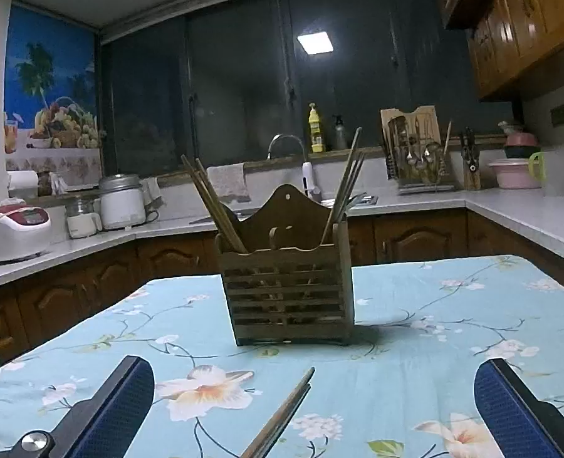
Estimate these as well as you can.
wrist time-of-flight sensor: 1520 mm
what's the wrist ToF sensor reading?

The wrist ToF sensor reads 1520 mm.

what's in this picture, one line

A gripper's view of a wooden chopstick caddy on a flower-patterned tablecloth in a kitchen, with chopsticks between the fingers.

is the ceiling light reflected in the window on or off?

It's on, showing as a bright white panel in the dark glass.

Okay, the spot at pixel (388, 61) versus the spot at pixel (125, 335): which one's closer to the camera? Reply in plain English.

Between the spot at pixel (125, 335) and the spot at pixel (388, 61), the nearer to the camera turns out to be the spot at pixel (125, 335).

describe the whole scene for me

This is a kitchen with wooden cabinets and a pale counter running around the walls under dark windows. In front is a table with a light blue floral cloth, holding a slatted wooden caddy with chopsticks in both ends. More chopsticks are at the front between the two gripper fingers, and appliances and utensils sit along the counter.

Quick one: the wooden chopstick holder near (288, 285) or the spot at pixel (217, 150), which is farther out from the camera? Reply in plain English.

Comparing the spot at pixel (217, 150) with the wooden chopstick holder near (288, 285), the object at greater depth is the spot at pixel (217, 150).

